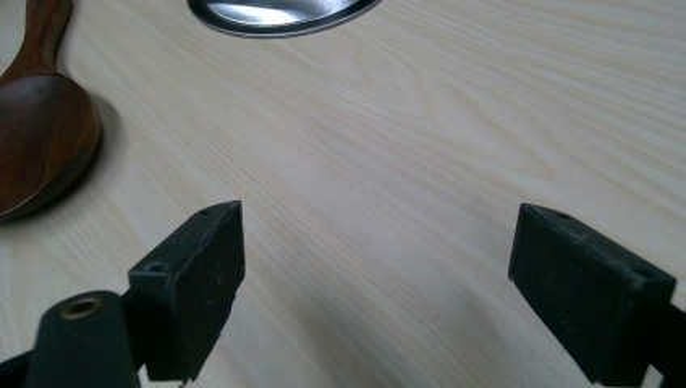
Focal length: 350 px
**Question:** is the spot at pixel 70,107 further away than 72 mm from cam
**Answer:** Yep

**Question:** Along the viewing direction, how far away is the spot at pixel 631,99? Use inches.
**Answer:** Roughly 6.3 in

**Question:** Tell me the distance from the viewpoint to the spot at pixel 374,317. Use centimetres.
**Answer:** Roughly 11.8 cm

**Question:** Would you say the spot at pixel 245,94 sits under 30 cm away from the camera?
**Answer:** Yep

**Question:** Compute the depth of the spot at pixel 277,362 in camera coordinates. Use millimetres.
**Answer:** Roughly 113 mm

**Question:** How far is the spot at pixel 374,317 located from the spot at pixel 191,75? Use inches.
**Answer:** Roughly 6.5 in

